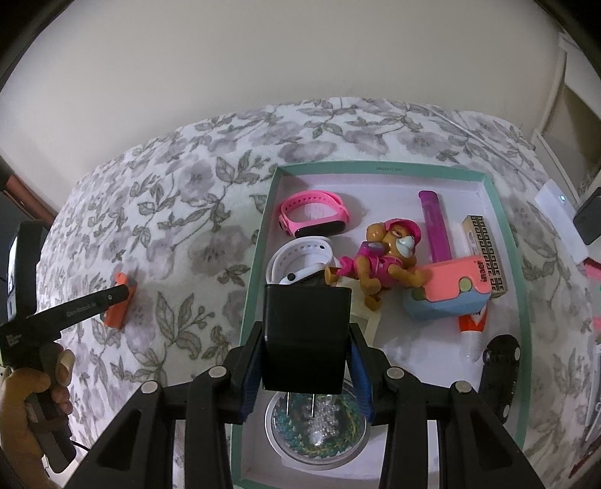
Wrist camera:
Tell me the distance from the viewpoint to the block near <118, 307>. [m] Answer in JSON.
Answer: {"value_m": 0.213}
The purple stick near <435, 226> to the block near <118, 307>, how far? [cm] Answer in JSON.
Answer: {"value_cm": 35.4}
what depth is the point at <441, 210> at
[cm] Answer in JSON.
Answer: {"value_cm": 20.8}
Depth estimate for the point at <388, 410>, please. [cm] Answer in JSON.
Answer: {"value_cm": 5.9}
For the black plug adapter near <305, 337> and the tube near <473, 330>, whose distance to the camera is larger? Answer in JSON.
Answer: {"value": "tube"}
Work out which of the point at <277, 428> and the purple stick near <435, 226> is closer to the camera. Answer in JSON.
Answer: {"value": "point at <277, 428>"}
